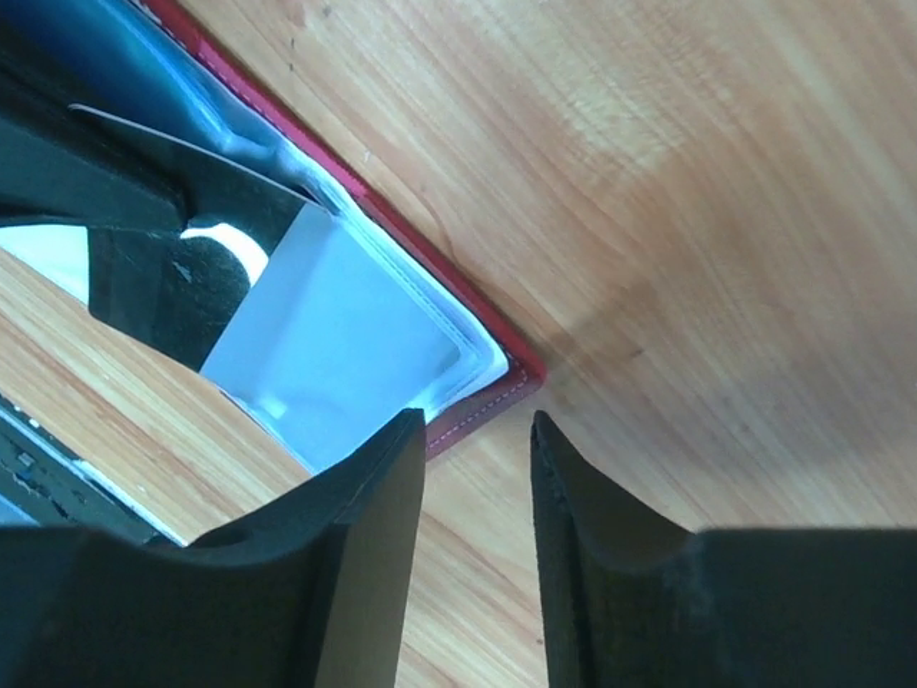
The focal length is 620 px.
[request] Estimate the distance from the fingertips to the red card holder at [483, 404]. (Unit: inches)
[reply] 0.4 inches.
